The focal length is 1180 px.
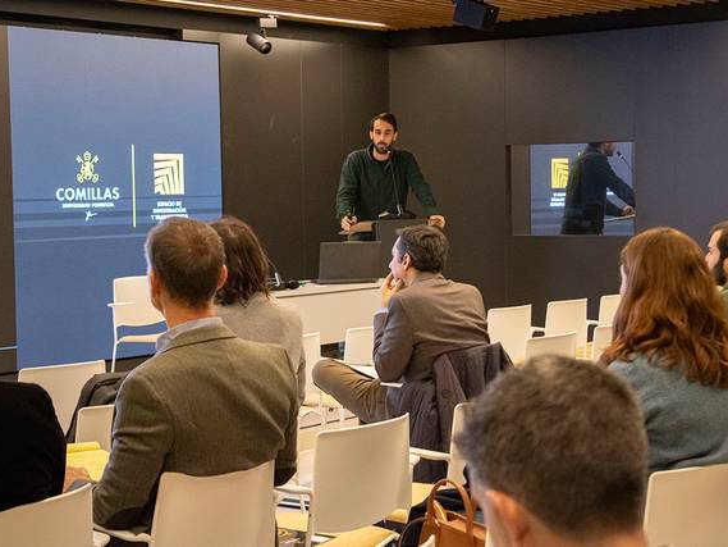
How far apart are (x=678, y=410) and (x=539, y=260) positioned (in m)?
9.01

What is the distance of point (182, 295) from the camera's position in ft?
11.2

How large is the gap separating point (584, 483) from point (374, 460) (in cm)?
279

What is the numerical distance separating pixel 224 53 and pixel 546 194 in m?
3.66

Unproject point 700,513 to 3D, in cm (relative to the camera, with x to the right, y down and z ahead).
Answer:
(101, 72, 355)

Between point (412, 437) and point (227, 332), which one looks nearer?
point (227, 332)

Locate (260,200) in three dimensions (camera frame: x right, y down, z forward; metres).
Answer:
(-1.05, -0.74, 12.01)

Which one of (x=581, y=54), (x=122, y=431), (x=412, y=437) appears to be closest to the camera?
(x=122, y=431)

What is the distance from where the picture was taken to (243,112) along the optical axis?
11.8 metres

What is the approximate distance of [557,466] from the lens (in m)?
1.33

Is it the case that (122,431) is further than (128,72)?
No

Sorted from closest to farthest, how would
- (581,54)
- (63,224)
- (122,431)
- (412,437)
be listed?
1. (122,431)
2. (412,437)
3. (63,224)
4. (581,54)

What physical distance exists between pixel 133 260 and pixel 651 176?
510 centimetres

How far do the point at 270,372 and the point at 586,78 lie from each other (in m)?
9.25

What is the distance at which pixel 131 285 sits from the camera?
30.1ft

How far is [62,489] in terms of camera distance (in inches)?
128

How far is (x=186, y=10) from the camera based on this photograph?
445 inches

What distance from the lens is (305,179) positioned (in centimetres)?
1244

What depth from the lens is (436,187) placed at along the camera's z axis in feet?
42.6

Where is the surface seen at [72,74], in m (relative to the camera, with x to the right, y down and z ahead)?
(-2.52, -1.72, 10.22)

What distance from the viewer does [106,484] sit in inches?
130

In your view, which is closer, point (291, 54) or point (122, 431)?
point (122, 431)

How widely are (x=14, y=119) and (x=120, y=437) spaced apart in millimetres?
7119
